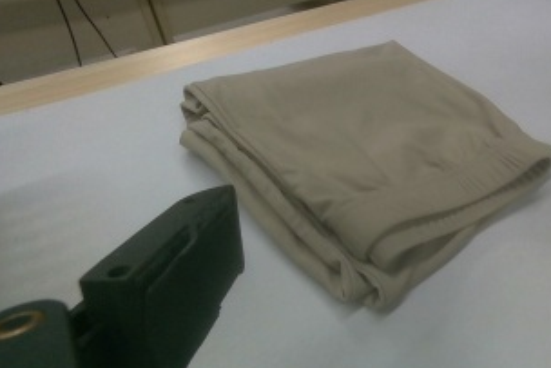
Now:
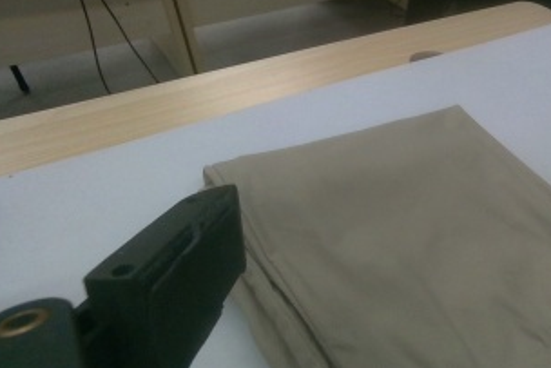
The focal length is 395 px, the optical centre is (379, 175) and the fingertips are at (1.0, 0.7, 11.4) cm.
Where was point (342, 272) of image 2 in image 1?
[291, 138]
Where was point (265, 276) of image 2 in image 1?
[233, 143]
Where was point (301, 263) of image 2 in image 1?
[260, 133]
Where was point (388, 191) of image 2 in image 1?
[329, 91]
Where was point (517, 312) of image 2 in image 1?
[423, 154]
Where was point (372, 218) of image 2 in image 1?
[316, 108]
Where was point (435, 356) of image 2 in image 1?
[357, 175]
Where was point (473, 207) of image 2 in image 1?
[398, 100]
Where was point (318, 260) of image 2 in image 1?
[273, 131]
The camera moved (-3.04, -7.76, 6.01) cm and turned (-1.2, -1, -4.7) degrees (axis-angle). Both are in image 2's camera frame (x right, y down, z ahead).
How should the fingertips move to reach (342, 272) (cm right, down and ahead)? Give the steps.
Same point in image 1: (291, 138)
Lens distortion: small
Corrected for the turn = (291, 138) rotated by (1.2, 1, 4.7) degrees = (302, 123)
Shift in y = 123 − 272 = -149 px
Pixels from centre = 123 − 175 = -52 px
Depth = (focal length × move down − pixels from centre × move ahead) / shift = (395 × (-7.76) − (-52) × 6.01) / (-149) = (-3065.2 − (-312.52)) / (-149) = -2752.68 / (-149) = 18.5 cm
Right of the camera = (x − centre x) × depth / focal length = (342 − 379) × 18.5 / 395 = -1.7 cm
Down from the camera = (y − centre y) × depth / focal length = (272 − 175) × 18.5 / 395 = 4.5 cm
From the fingertips = (right, down, depth) − fingertips = (-1.7, 4.5, 18.5) − (1.0, 0.7, 11.4) = (-2.7, 3.8, 7.1) cm
Would the fingertips close on that exact spot? no
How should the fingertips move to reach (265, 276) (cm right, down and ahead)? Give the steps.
Same point in image 1: (233, 143)
Lens distortion: small
Corrected for the turn = (233, 143) rotated by (1.2, 1, 4.7) degrees = (244, 123)
Shift in y = 123 − 276 = -153 px
Pixels from centre = 123 − 175 = -52 px
Depth = (focal length × move down − pixels from centre × move ahead) / shift = (395 × (-7.76) − (-52) × 6.01) / (-153) = (-3065.2 − (-312.52)) / (-153) = -2752.68 / (-153) = 18.0 cm
Right of the camera = (x − centre x) × depth / focal length = (265 − 379) × 18.0 / 395 = -5.2 cm
Down from the camera = (y − centre y) × depth / focal length = (276 − 175) × 18.0 / 395 = 4.6 cm
From the fingertips = (right, down, depth) − fingertips = (-5.2, 4.6, 18.0) − (1.0, 0.7, 11.4) = (-6.2, 3.9, 6.6) cm
Would the fingertips close on that exact spot? no
